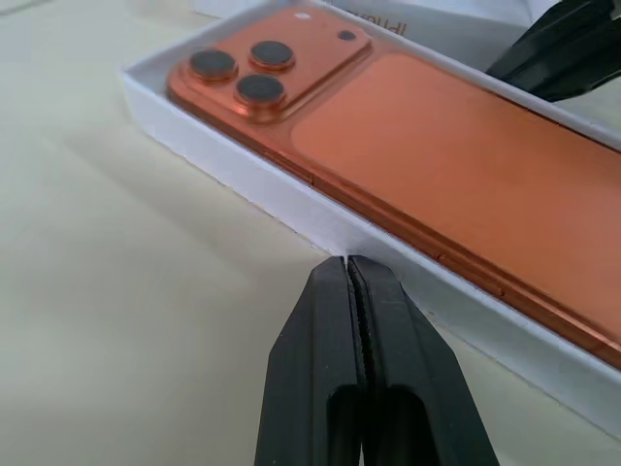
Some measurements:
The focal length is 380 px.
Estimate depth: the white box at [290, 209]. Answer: 108 mm
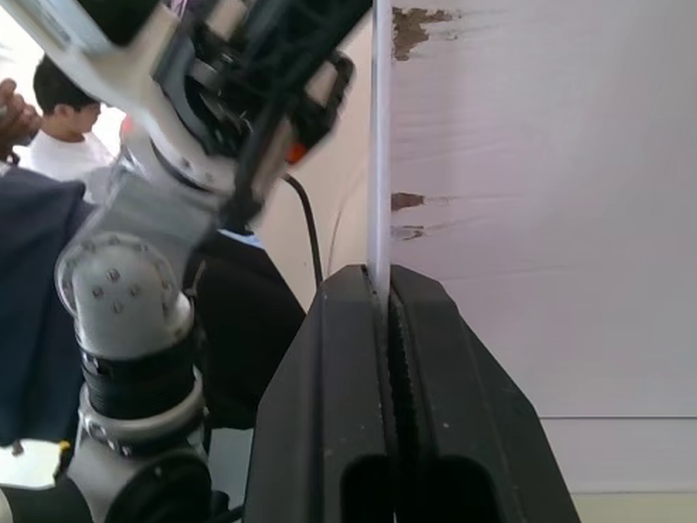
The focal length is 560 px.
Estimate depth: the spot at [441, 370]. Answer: 68 mm
